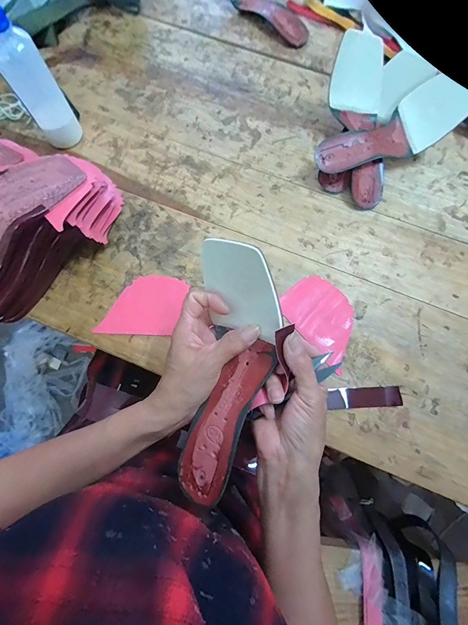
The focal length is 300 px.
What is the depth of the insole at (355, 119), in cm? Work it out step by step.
Edge pixels: (364, 32), (355, 205)
Physical span ≈ 27.4 cm
Span in the image = sqrt((364 - 355)^2 + (205 - 32)^2) = 173 px
Depth = focal length * physical span / span in the image = 300 * 27.4 / 173 = 47.5 cm
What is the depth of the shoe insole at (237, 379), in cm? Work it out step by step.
Edge pixels: (241, 242), (212, 506)
Physical span ≈ 25.4 cm
Span in the image = sqrt((241 - 212)^2 + (506 - 242)^2) = 266 px
Depth = focal length * physical span / span in the image = 300 * 25.4 / 266 = 28.6 cm
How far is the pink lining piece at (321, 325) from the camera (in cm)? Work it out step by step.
Edge pixels: (282, 295), (342, 360)
Physical span ≈ 12.5 cm
Span in the image = sqrt((342 - 282)^2 + (360 - 295)^2) = 88 px
Depth = focal length * physical span / span in the image = 300 * 12.5 / 88 = 42.6 cm
